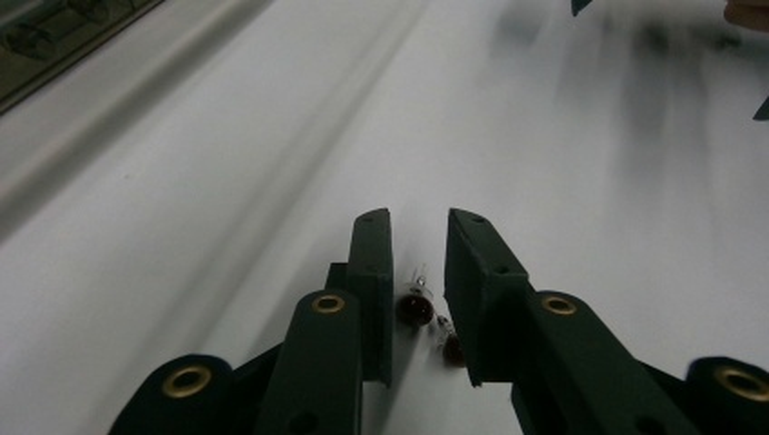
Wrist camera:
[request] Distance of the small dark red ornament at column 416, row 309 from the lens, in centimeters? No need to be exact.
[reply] 12 cm.
